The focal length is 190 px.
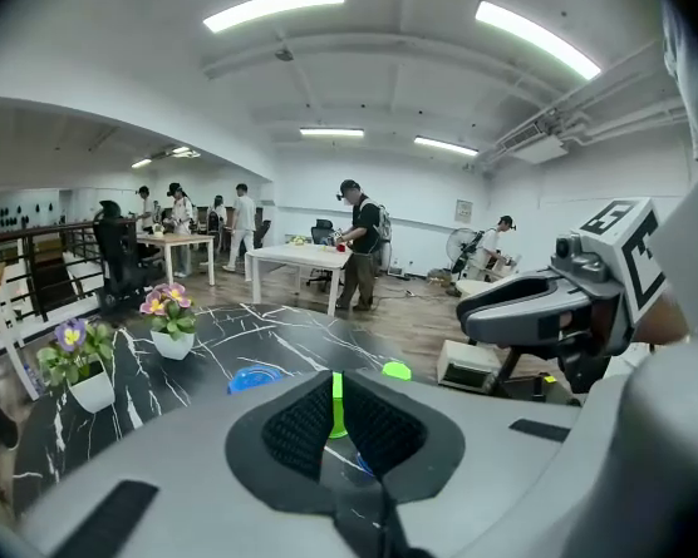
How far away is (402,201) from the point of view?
4.327 metres

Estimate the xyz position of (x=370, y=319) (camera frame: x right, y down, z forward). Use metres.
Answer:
(0.275, 0.498, 2.328)

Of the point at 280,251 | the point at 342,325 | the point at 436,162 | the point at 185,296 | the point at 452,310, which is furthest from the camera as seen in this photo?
the point at 436,162

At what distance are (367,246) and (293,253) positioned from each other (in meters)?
0.878

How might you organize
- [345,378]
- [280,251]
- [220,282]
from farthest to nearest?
[220,282] > [280,251] > [345,378]

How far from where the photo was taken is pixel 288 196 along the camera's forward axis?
446.1 centimetres

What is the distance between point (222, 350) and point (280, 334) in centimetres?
15.2

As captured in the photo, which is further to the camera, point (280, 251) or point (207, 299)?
point (207, 299)

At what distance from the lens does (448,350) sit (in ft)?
4.342

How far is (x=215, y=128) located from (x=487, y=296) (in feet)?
13.148

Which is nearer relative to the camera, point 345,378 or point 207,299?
point 345,378

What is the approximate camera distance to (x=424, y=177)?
413.8 centimetres

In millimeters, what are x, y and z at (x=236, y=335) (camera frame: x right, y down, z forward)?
(-281, 144, 421)

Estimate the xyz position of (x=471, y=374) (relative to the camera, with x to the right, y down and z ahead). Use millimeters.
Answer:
(912, 699, 1201)

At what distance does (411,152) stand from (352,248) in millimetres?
3434

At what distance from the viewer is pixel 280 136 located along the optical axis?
368.6 cm

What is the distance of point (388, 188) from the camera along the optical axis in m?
4.274

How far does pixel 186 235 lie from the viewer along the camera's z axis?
2200 mm

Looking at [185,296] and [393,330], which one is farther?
[393,330]

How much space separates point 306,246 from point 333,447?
207.8cm

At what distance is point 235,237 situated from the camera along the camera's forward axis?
3067mm

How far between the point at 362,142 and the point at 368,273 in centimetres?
349.8

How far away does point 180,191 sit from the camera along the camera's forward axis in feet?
7.244
